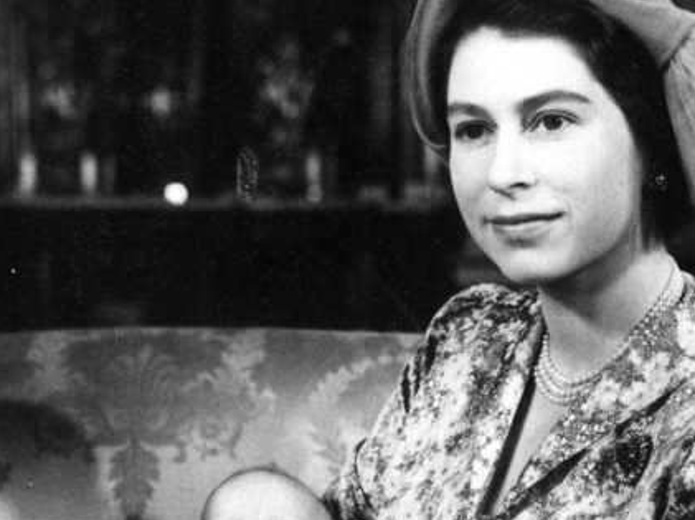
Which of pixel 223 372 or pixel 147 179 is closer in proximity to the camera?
pixel 223 372

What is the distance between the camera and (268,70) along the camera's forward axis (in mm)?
4217

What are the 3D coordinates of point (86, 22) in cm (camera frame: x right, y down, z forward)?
(-90, -82, 451)

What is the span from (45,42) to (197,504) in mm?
2892

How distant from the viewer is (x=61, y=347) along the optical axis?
84.7 inches

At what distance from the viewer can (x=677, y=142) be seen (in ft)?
4.18

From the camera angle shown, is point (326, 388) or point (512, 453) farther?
point (326, 388)

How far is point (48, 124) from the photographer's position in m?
4.55

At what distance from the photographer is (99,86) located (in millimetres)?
4479

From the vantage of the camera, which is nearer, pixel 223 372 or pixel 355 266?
pixel 223 372

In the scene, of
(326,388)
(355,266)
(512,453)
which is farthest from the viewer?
(355,266)

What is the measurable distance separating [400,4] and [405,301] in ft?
3.15

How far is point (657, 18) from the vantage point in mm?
1213

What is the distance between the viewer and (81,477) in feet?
6.77

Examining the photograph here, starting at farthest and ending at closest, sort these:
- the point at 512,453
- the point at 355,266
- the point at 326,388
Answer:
the point at 355,266, the point at 326,388, the point at 512,453

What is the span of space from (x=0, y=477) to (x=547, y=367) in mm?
1033

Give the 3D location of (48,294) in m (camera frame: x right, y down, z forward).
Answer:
(-1.02, 0.12, 4.44)

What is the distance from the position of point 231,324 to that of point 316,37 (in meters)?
1.09

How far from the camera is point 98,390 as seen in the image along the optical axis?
2.11 m

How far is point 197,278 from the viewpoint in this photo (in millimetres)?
4133

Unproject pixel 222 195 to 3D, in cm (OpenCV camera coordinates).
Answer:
(-41, -21, 423)

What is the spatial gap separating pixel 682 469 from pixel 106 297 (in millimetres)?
3261

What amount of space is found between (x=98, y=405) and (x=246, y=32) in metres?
2.52
